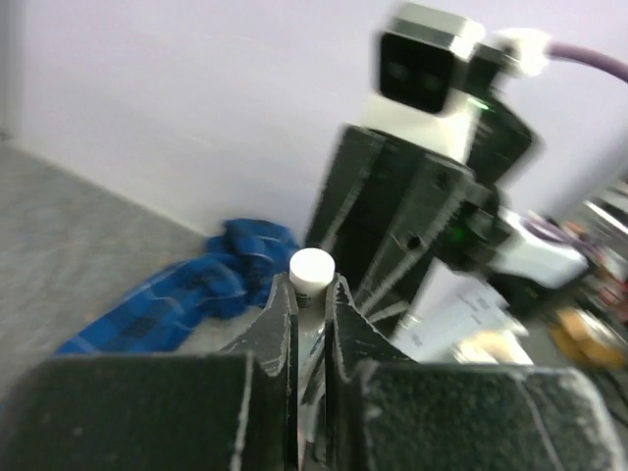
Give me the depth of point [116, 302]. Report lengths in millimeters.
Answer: 595 mm.
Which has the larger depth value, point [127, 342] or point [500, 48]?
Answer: Point [127, 342].
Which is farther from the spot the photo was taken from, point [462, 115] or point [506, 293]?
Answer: Point [506, 293].
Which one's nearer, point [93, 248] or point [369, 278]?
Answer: Point [369, 278].
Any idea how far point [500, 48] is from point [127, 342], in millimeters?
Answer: 534 mm.
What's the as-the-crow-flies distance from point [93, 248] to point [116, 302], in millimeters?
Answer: 114 mm.
